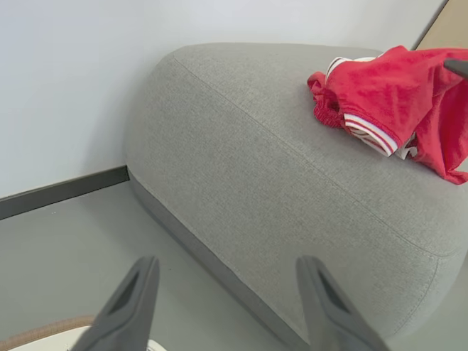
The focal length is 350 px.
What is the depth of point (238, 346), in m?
0.59
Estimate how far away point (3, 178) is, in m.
0.55
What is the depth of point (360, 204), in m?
0.42
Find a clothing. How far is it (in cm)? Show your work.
Location: (388, 96)
Endpoints: (380, 152), (422, 50)
Size in the image = √((422 - 380)² + (152 - 50)²) = 110 px
True size ≈ 12.7 cm
Distance from the camera = focal length · true size / size in the image = 350 · 12.7 / 110 = 40.4 cm
